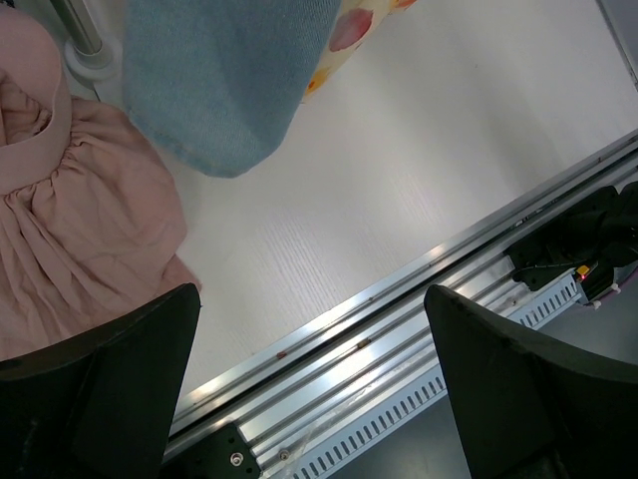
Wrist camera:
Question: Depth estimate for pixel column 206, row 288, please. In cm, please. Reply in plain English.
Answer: About 44.1 cm.

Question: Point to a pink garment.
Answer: column 70, row 220

